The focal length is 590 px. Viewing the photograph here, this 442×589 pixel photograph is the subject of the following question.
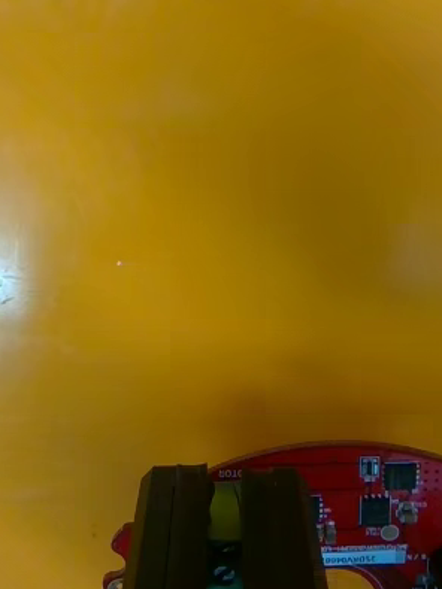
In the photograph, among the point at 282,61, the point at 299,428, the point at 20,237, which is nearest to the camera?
the point at 282,61

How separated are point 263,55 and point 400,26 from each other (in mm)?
24

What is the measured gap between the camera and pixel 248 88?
0.100 m

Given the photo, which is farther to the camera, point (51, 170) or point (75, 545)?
point (75, 545)

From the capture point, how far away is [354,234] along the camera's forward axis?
116 mm

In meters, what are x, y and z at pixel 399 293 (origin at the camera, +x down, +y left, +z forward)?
(0.000, -0.037, 0.123)

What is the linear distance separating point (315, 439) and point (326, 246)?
5.2 cm

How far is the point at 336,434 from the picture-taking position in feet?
0.476

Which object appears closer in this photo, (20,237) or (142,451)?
(20,237)

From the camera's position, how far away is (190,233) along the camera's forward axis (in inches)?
4.58

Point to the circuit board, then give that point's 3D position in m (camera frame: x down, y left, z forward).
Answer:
[391,501], at (0.041, -0.034, 0.124)

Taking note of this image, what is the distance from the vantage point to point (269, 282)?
12.2cm

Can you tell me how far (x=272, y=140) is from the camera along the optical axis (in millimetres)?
105

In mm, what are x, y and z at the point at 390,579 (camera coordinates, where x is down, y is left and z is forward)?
(58, -35, 129)

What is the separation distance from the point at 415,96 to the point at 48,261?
0.258 ft

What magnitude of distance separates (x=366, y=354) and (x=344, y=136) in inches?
1.99

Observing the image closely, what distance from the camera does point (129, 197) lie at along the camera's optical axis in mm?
113

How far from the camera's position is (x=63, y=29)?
96mm
